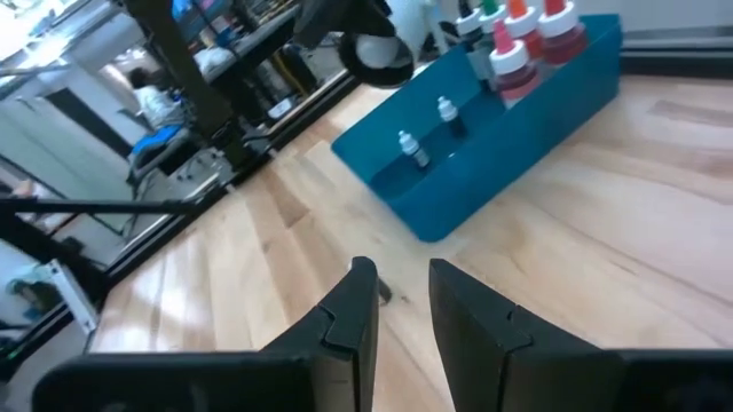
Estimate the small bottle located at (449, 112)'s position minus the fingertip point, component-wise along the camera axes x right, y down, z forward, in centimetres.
(8.0, -12.5, 30.1)
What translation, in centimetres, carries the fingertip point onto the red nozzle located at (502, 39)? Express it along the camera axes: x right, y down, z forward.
(9.5, -15.2, 18.2)
